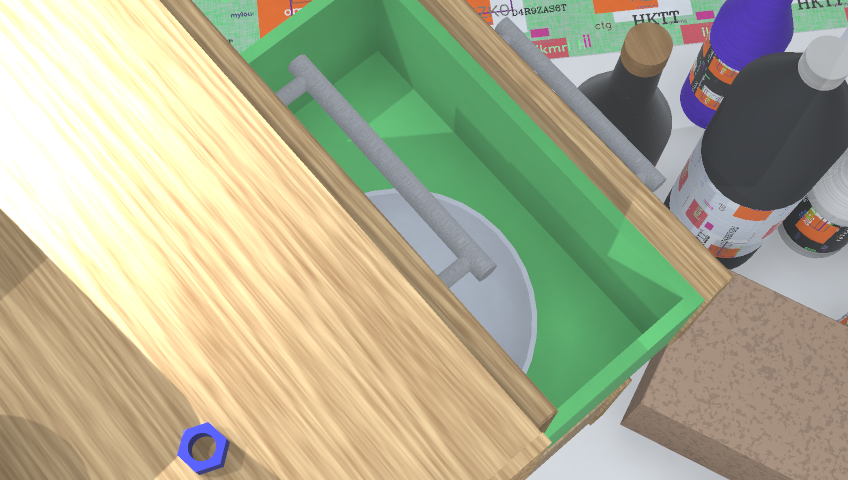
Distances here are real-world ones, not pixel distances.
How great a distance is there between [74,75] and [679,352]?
21.48 inches

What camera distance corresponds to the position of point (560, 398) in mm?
706

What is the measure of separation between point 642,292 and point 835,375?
0.292 metres

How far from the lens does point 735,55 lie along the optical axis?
0.926 m

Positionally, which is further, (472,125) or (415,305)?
(472,125)

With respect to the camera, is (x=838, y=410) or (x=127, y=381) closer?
(x=127, y=381)

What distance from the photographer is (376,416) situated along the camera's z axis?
17.46 inches

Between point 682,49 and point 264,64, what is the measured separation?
1.700 ft

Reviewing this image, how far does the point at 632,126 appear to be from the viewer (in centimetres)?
81.1

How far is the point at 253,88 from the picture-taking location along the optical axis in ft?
1.618

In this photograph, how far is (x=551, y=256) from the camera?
28.88 inches

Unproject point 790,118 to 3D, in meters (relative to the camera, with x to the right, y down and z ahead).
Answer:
(0.235, -0.078, 0.765)

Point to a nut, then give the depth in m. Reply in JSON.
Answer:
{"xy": [192, 438], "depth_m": 0.434}

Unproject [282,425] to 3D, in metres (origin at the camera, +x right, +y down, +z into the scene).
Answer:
(-0.053, 0.069, 0.442)

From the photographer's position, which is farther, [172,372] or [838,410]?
[838,410]

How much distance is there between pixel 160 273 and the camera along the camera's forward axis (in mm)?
461

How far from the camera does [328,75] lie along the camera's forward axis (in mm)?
753

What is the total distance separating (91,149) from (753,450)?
1.881ft
